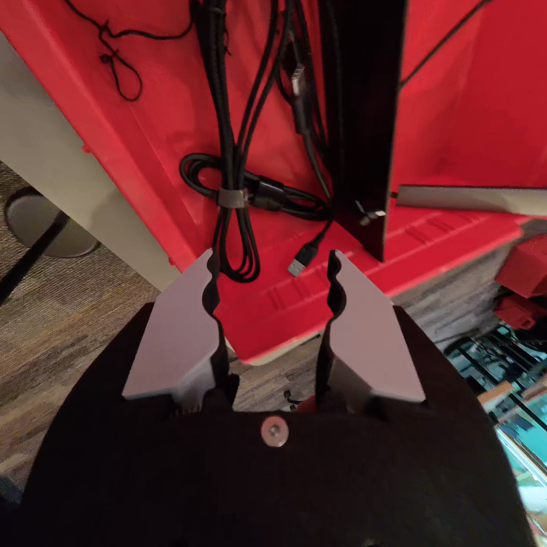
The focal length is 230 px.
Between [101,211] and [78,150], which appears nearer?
[78,150]

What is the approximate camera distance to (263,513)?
3.9cm

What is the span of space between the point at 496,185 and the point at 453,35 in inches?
4.92

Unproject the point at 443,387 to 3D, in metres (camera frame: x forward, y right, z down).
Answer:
(0.062, 0.046, 0.031)

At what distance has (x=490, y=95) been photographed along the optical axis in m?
0.187

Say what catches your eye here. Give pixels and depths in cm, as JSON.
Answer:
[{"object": "grey strap", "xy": [232, 197], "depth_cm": 15.4}, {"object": "bin", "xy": [148, 133], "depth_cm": 15.0}]

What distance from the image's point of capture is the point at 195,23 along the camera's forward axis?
0.125 metres

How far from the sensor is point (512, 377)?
10.156 feet

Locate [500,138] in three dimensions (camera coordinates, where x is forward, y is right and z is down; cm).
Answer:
(19.2, 19.0, -11.4)

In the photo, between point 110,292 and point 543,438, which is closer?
point 110,292

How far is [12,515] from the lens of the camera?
17.7 centimetres

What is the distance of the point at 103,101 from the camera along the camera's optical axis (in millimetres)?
108

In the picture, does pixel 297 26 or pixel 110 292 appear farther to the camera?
pixel 110 292

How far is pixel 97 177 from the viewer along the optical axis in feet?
0.518

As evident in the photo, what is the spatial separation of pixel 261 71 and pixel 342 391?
0.162 metres

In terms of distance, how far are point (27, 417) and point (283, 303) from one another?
6.002 ft

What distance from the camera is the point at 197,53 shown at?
0.445 ft

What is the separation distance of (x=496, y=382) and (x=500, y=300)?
1121 millimetres
